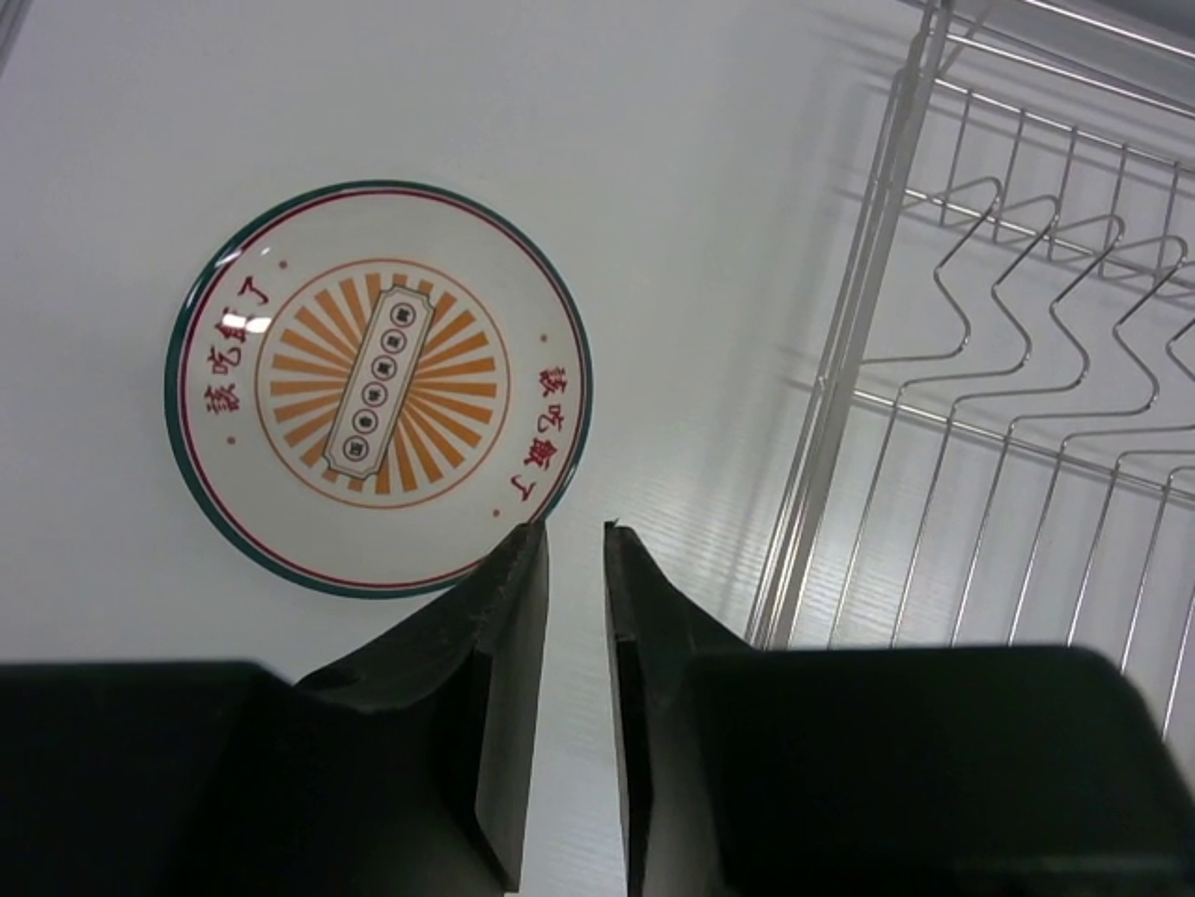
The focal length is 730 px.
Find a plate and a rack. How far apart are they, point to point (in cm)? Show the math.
Plate: at (379, 397), depth ≈ 35.8 cm
Rack: at (990, 490), depth ≈ 37.8 cm
Offset in the image plane ≈ 31.4 cm
Depth offset = 37.8 - 35.8 = 2.0 cm
Distance = √(offset in the image plane² + depth offset²) = √(31.4² + 2.0²) = 31.5 cm
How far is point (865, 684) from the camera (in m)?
0.033
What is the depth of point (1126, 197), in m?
0.398
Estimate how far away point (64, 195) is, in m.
0.358
